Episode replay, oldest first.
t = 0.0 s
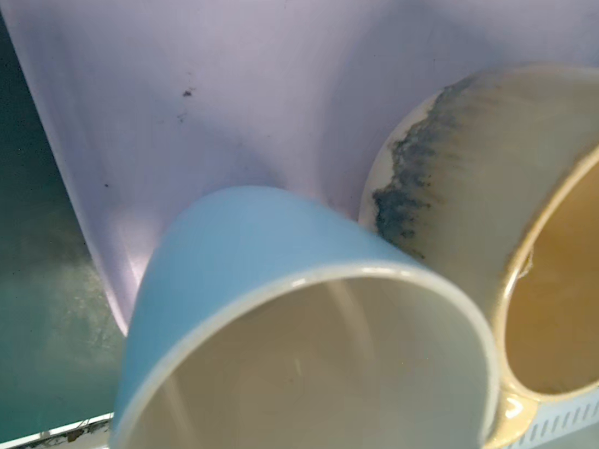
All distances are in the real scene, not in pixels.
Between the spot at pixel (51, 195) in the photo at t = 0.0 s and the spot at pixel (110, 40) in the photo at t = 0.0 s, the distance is 54mm.
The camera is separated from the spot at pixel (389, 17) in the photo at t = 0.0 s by 153mm.
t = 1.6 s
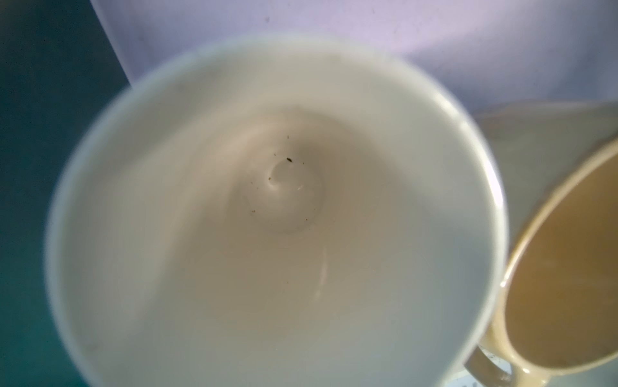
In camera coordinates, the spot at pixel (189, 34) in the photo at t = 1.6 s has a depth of 108mm.
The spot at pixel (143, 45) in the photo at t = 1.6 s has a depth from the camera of 106mm.
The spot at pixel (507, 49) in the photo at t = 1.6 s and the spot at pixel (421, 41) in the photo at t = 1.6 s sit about 53mm from each other.
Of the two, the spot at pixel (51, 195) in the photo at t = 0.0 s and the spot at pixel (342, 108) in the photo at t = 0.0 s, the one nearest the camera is the spot at pixel (51, 195) in the photo at t = 0.0 s.
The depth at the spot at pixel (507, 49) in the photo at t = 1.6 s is 126mm.
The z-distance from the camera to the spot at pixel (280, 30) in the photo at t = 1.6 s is 111mm.
